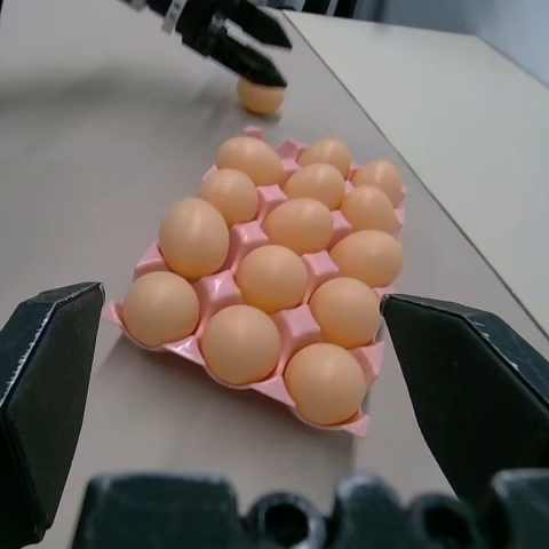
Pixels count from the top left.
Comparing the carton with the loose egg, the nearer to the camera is the carton.
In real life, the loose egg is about 4 centimetres long.
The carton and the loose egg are 32 centimetres apart.
